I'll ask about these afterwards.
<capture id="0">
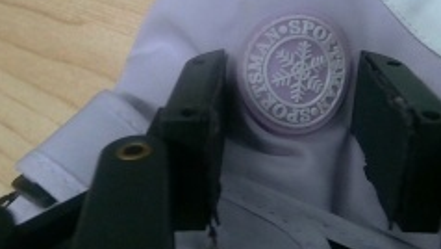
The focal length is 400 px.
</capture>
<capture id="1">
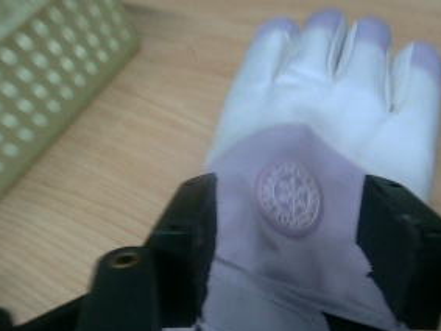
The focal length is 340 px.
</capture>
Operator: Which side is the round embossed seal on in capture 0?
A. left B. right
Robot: B.
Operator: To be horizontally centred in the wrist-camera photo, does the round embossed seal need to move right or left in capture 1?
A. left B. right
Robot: A.
